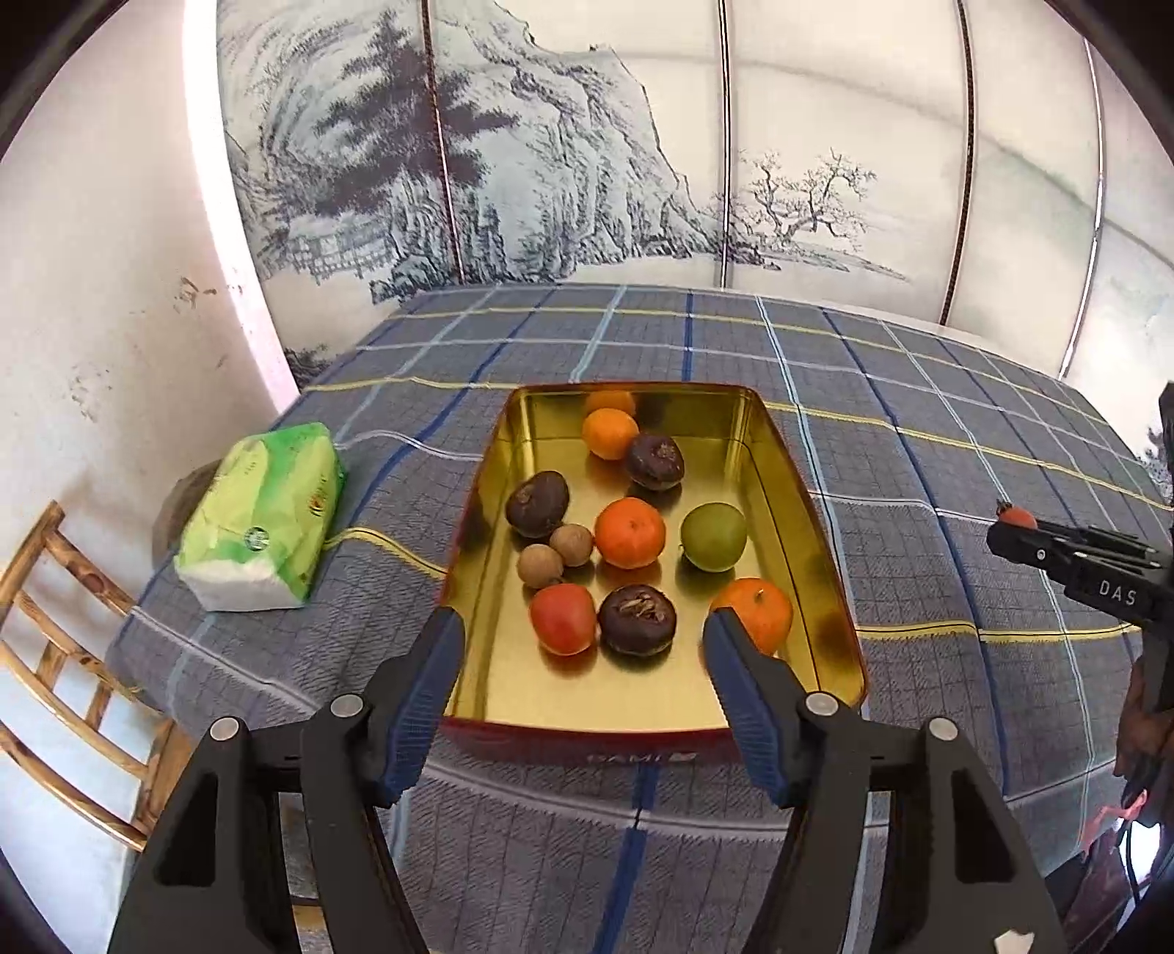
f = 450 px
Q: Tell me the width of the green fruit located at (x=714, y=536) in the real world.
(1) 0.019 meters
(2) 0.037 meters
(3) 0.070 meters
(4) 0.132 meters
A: (2)
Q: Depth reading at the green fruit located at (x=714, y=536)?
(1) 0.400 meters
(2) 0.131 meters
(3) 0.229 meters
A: (3)
